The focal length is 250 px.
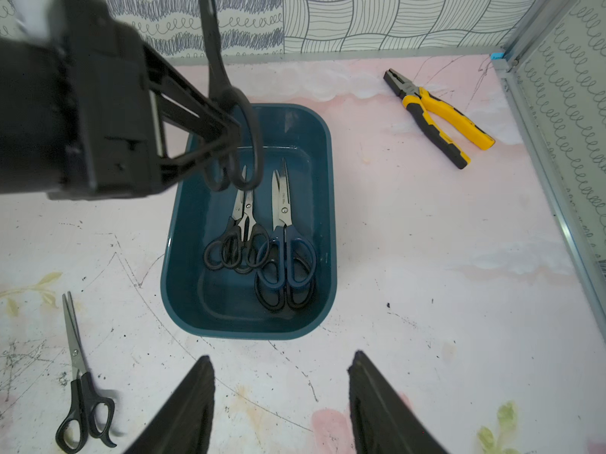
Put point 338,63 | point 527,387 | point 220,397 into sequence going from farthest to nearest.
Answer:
point 338,63, point 527,387, point 220,397

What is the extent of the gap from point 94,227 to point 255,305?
233mm

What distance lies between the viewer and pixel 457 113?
0.373m

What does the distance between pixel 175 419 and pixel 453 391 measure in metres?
0.295

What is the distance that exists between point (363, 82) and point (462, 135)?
160 millimetres

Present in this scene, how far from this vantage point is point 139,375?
0.841ft

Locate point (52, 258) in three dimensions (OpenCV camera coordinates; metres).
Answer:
(-0.315, 0.037, 0.290)

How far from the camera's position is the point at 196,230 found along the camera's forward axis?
0.933 ft

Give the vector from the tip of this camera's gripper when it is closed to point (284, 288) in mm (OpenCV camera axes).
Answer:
(-13, 14, 186)

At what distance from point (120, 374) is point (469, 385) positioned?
0.359m

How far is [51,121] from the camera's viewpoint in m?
0.087

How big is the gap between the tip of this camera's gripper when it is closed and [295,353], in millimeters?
194

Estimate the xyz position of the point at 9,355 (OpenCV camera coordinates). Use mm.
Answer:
(-325, 132, 253)

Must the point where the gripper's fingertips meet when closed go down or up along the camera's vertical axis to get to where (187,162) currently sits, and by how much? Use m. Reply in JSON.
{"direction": "up", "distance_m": 0.084}

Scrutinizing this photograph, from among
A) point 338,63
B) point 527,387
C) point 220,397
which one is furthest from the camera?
point 338,63

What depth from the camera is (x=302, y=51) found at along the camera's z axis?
0.444m

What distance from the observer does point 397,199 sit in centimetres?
34.0

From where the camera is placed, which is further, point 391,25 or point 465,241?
point 391,25

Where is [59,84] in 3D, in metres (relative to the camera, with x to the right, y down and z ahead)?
(-0.097, -0.053, 0.091)

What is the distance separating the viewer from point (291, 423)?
25.3 centimetres

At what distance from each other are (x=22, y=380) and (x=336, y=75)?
543 millimetres

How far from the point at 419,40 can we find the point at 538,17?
161 mm

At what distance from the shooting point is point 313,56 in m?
0.433

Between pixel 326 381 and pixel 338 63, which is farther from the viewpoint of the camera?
pixel 338 63

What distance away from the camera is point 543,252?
32.7 centimetres

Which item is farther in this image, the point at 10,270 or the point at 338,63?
the point at 338,63

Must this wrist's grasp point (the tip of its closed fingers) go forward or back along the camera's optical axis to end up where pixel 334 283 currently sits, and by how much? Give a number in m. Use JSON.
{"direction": "forward", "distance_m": 0.138}
